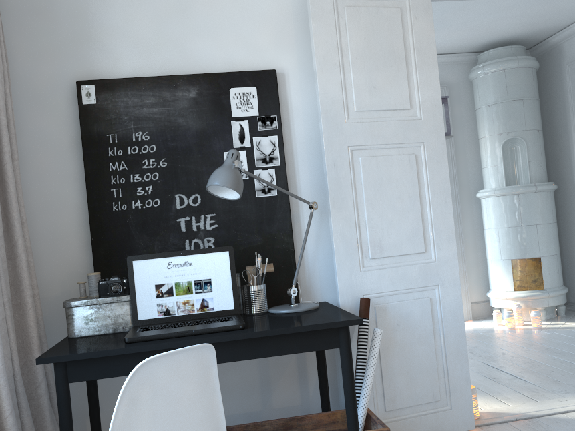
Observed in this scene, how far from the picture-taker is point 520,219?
576cm

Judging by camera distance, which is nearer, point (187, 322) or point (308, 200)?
point (187, 322)

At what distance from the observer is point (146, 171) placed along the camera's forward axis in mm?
2805

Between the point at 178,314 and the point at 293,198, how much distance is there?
85cm

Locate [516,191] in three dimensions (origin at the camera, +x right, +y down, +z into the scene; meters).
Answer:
(2.21, -0.23, 5.73)

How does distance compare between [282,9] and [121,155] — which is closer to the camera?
[121,155]

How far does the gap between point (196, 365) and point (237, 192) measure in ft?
2.99

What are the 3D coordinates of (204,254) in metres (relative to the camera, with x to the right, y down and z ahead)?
(-0.35, 0.17, 2.50)

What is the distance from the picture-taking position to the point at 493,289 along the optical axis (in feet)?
19.7

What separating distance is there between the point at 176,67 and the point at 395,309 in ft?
5.22

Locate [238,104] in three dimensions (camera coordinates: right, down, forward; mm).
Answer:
(-237, -539, 2884)

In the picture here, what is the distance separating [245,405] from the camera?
2879 mm

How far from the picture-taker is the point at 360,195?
2864mm

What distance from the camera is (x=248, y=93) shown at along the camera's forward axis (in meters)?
2.89

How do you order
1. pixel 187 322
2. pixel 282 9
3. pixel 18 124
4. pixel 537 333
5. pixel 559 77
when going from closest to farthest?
pixel 187 322, pixel 18 124, pixel 282 9, pixel 537 333, pixel 559 77

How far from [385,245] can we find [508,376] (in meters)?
1.74

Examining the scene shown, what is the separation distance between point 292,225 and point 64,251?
1.10m

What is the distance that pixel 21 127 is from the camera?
2.78 m

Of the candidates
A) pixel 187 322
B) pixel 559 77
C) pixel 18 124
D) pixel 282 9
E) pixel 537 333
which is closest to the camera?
pixel 187 322

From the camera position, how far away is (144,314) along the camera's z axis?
2.46 meters

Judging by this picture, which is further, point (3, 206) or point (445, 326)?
point (445, 326)

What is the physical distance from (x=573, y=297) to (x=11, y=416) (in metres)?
5.69

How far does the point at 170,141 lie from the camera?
2.83 metres
